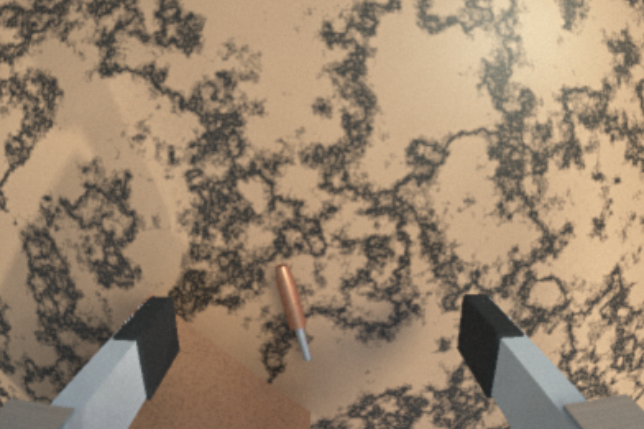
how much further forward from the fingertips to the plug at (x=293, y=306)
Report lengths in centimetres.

Looks like 2.8 cm.

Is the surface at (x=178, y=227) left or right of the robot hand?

I'd say left.

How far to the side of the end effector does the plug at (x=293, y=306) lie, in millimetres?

It comes to 11 mm left.

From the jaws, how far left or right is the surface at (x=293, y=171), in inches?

0.4 in left, more or less.

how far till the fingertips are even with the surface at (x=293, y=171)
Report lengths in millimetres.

About 35 mm along the axis.

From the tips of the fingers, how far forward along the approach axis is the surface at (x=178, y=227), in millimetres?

35 mm more.

